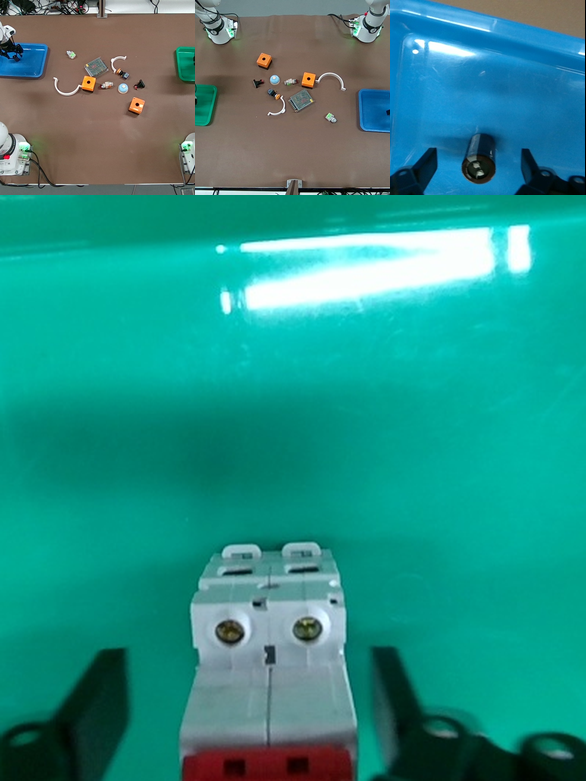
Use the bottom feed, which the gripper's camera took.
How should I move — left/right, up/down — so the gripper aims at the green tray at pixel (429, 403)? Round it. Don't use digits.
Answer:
Five centimetres right; eight centimetres up.
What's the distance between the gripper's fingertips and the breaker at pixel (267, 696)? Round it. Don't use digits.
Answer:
Five centimetres.
